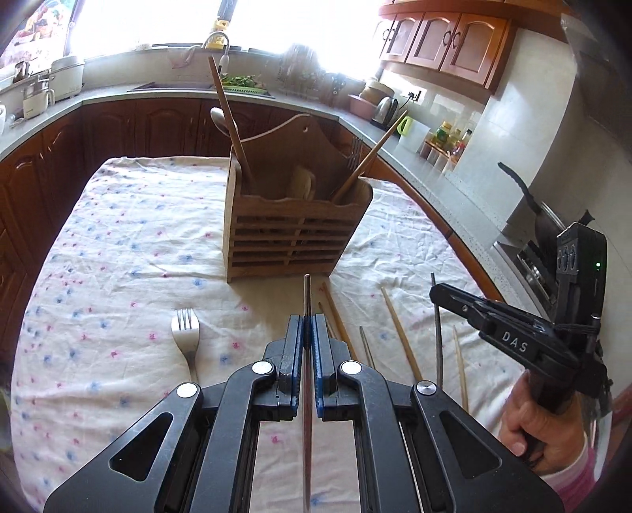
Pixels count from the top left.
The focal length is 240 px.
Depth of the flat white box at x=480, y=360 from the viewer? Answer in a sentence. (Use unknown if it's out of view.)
unknown
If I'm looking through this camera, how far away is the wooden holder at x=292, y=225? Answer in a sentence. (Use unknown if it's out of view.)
Its depth is about 245 mm.
